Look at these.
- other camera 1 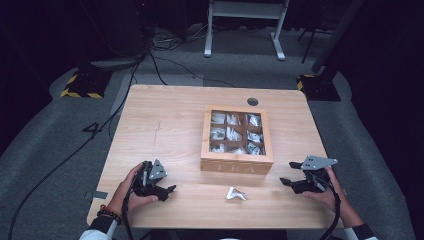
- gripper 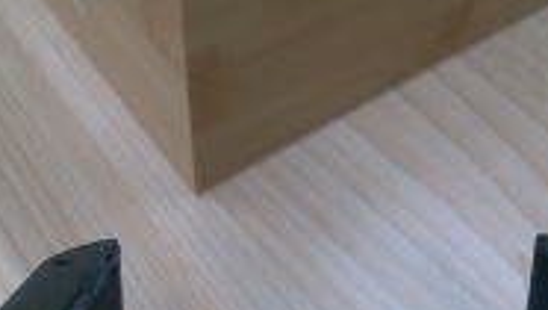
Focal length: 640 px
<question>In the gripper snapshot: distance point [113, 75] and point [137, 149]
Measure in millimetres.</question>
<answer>20 mm</answer>
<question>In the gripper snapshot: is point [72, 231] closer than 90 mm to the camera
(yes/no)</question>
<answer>No</answer>
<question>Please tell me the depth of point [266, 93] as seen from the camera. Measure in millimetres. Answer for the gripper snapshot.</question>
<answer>146 mm</answer>
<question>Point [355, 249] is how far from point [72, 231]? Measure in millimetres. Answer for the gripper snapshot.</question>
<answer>67 mm</answer>
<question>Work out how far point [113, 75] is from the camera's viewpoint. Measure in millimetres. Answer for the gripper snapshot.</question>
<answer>170 mm</answer>
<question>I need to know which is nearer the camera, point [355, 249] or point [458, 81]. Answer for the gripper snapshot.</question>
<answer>Point [355, 249]</answer>
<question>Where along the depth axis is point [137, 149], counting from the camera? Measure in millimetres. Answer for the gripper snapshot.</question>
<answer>166 mm</answer>
